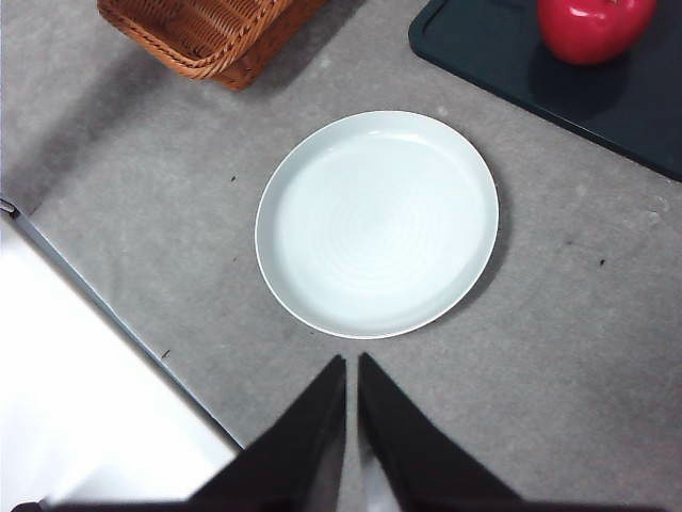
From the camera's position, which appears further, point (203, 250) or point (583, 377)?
point (203, 250)

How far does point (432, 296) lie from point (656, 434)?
15.6cm

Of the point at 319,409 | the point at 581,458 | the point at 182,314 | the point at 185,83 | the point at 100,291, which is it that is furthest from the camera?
the point at 185,83

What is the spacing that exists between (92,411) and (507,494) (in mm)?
397

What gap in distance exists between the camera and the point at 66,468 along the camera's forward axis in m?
0.37

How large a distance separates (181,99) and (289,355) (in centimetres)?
28.3

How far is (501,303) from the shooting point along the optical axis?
33.2 cm

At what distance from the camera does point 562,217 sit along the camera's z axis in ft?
1.12

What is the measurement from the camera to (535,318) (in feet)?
1.06

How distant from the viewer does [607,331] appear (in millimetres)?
310

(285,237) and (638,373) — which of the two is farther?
(285,237)

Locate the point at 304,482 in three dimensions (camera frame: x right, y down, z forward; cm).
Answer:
(-0.7, 3.3, 7.1)

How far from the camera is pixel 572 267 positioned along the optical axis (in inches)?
12.93

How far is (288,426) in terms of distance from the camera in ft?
0.28

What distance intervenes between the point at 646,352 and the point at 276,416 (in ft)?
0.81

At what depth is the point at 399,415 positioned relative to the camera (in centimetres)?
8.9

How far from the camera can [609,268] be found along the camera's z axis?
323mm

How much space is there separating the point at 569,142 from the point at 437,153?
0.10 meters

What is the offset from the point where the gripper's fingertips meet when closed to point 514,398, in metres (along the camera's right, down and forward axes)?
(0.105, 0.063, 0.187)

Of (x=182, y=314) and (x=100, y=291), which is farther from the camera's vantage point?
(x=100, y=291)

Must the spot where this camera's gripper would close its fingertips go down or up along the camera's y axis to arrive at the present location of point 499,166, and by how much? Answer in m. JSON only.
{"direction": "up", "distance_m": 0.096}

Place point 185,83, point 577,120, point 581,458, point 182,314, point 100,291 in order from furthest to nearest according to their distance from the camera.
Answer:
point 185,83, point 100,291, point 182,314, point 577,120, point 581,458

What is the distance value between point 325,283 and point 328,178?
0.09m

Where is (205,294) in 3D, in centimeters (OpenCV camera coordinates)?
(-11.8, 3.3, 39.4)

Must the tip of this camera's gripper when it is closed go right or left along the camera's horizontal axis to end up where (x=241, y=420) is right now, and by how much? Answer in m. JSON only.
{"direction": "left", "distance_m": 0.080}

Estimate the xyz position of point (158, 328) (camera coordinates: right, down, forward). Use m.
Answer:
(-0.156, 0.060, 0.394)

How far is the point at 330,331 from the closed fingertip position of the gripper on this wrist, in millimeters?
219
